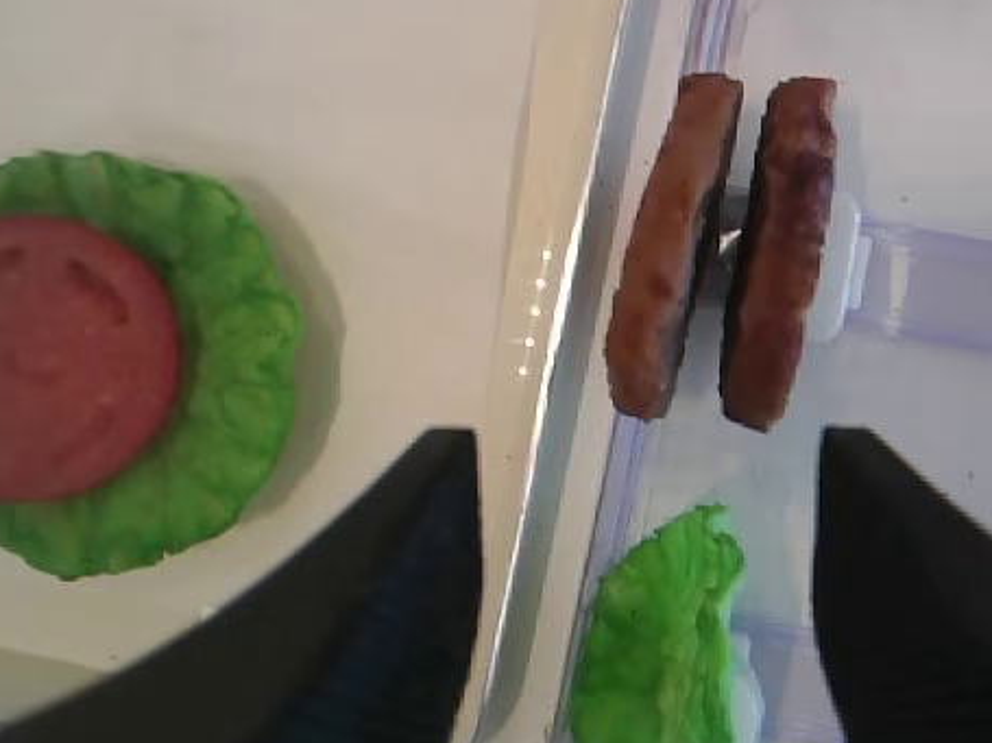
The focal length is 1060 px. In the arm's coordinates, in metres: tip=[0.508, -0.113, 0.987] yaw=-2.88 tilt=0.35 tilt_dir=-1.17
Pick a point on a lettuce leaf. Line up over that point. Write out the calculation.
Lettuce leaf: at (186, 493)
Going straight down, the gripper lands at: (669, 374)
Offset right in the image ≈ -0.138 m
Offset up in the image ≈ -0.043 m
Image right, in the arm's axes = (cos(yaw), sin(yaw)) = (cos(-2.88), sin(-2.88)) = (-0.966, -0.259)
Image up, in the arm's axes = (-sin(yaw), cos(yaw)) = (0.259, -0.966)
Move = offset right * image right + offset up * image up = -0.138 * (-0.966, -0.259) + (-0.043) * (0.259, -0.966) = (0.122, 0.077) m
Target = tip + move = (0.508, -0.113) + (0.122, 0.077) = (0.630, -0.036) m
Distance to move = sqrt(0.122^2 + 0.077^2) = 0.144 m
Lined up to begin with (within 0.02 m)? 0.144 >= 0.02, so no
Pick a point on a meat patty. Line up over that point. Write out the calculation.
Meat patty: at (674, 236)
Going straight down, the gripper lands at: (669, 374)
Offset right in the image ≈ 0.001 m
Offset up in the image ≈ 0.031 m
Image right, in the arm's axes = (cos(yaw), sin(yaw)) = (cos(-2.88), sin(-2.88)) = (-0.966, -0.259)
Image up, in the arm's axes = (-sin(yaw), cos(yaw)) = (0.259, -0.966)
Move = offset right * image right + offset up * image up = 0.001 * (-0.966, -0.259) + 0.031 * (0.259, -0.966) = (0.007, -0.030) m
Target = tip + move = (0.508, -0.113) + (0.007, -0.030) = (0.515, -0.143) m
Distance to move = sqrt(0.007^2 + (-0.030)^2) = 0.031 m
Lined up to begin with (within 0.02 m)? 0.031 >= 0.02, so no
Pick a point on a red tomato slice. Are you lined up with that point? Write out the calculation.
Red tomato slice: at (64, 347)
Going straight down, the gripper lands at: (669, 374)
Offset right in the image ≈ -0.169 m
Offset up in the image ≈ 0.000 m
Image right, in the arm's axes = (cos(yaw), sin(yaw)) = (cos(-2.88), sin(-2.88)) = (-0.966, -0.259)
Image up, in the arm's axes = (-sin(yaw), cos(yaw)) = (0.259, -0.966)
Move = offset right * image right + offset up * image up = -0.169 * (-0.966, -0.259) + 0.000 * (0.259, -0.966) = (0.163, 0.044) m
Target = tip + move = (0.508, -0.113) + (0.163, 0.044) = (0.671, -0.069) m
Distance to move = sqrt(0.163^2 + 0.044^2) = 0.169 m
Lined up (within 0.02 m)? 0.169 >= 0.02, so no
